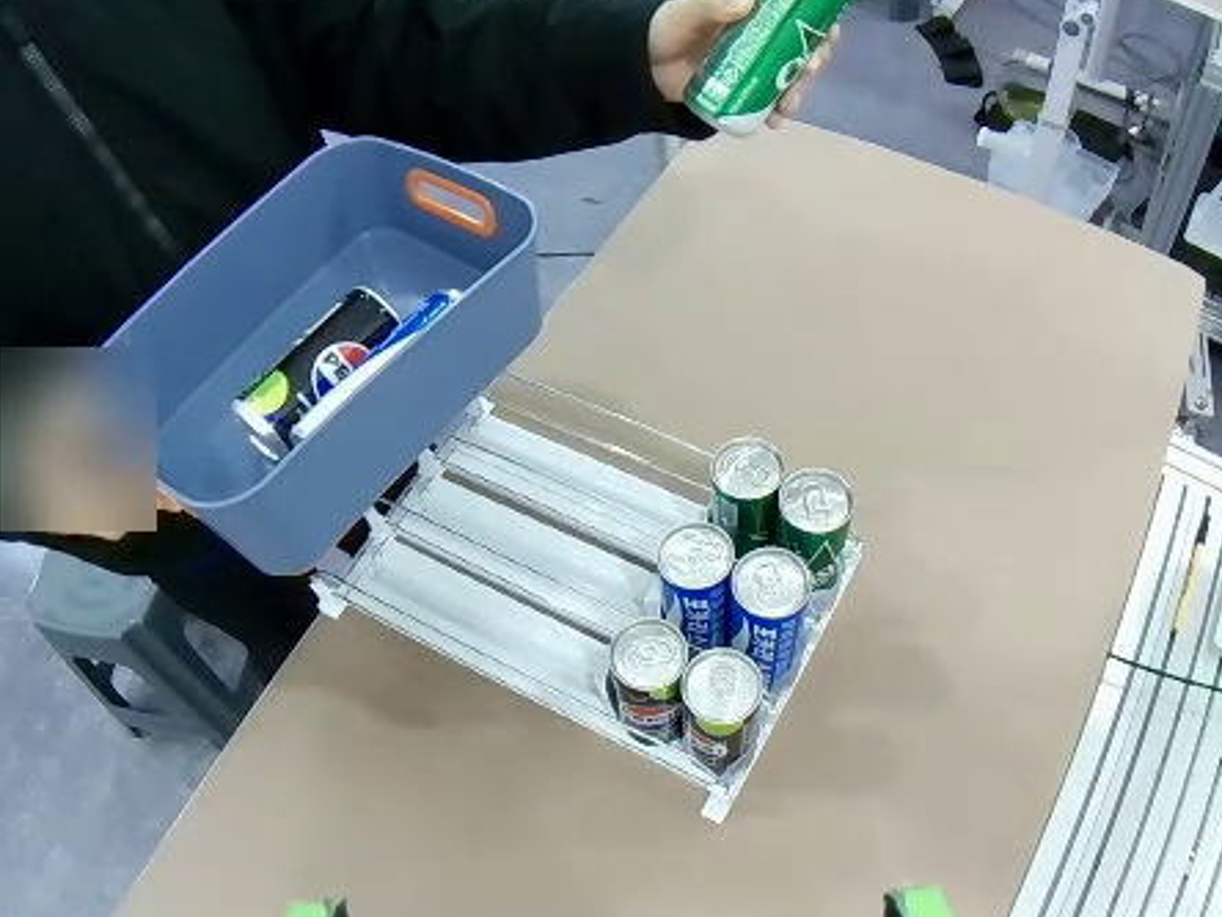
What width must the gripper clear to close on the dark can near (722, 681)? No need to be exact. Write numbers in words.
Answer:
two inches
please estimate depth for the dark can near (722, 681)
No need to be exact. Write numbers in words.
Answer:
twenty-five inches
